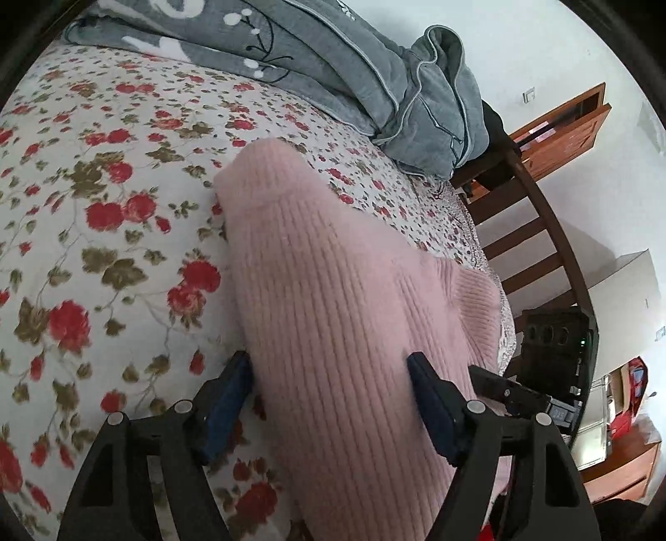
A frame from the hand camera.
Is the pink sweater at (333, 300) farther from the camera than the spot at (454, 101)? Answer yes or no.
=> no
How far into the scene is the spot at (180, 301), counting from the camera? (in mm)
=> 100 millimeters
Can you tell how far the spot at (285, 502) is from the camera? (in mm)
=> 86 millimeters
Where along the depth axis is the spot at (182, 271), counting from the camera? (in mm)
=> 108 millimeters
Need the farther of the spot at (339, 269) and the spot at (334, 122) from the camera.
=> the spot at (334, 122)
